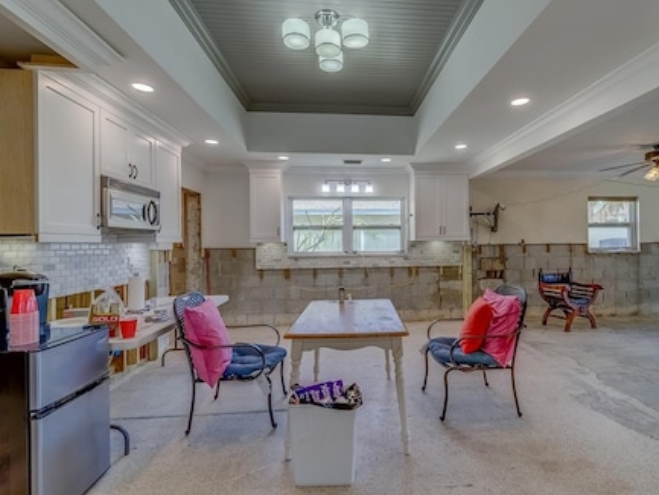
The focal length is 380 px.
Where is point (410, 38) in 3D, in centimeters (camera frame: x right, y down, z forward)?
(68, -171, 304)

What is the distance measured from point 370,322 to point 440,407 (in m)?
1.00

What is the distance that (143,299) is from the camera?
3806 millimetres

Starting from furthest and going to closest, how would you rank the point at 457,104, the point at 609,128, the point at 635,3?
1. the point at 609,128
2. the point at 457,104
3. the point at 635,3

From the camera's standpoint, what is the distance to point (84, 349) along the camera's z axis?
218 cm

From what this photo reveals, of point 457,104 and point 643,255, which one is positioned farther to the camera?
point 643,255

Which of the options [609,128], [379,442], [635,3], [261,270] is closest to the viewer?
[635,3]

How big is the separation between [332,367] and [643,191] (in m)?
6.25

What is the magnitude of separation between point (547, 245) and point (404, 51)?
460cm

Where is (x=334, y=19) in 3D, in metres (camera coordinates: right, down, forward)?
(0.05, -1.67, 2.76)

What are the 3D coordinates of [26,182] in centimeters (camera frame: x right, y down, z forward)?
(-174, -38, 242)

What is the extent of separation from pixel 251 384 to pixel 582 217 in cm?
594

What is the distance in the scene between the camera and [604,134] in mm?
3934

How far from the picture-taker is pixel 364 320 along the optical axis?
9.00 ft

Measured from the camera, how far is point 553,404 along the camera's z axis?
9.62 ft

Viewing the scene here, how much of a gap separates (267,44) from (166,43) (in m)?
0.91

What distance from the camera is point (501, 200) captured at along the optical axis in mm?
6214

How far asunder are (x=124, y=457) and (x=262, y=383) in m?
0.91

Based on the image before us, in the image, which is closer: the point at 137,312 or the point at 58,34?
the point at 58,34

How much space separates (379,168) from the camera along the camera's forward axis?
5723mm

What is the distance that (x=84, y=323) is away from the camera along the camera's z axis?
8.85 feet

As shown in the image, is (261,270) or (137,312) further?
(261,270)

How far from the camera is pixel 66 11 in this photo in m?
1.99
